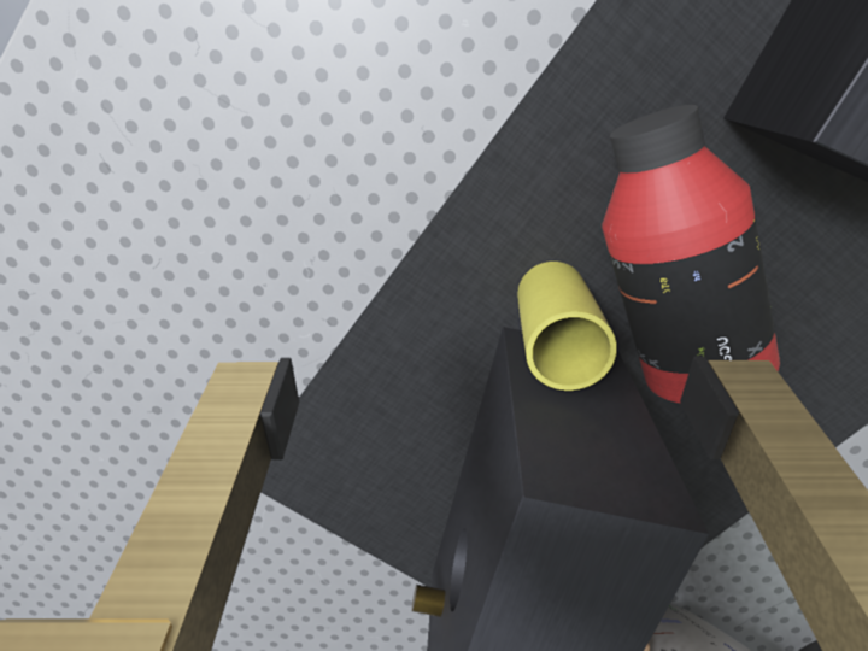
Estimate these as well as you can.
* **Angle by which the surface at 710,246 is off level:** 7°
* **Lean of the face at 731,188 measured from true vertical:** 37°
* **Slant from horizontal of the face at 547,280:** 89°
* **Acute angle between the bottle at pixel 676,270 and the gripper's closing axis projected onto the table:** 69°
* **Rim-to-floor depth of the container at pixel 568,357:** 2.1 inches
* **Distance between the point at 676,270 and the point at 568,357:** 2.2 inches
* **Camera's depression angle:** 64°
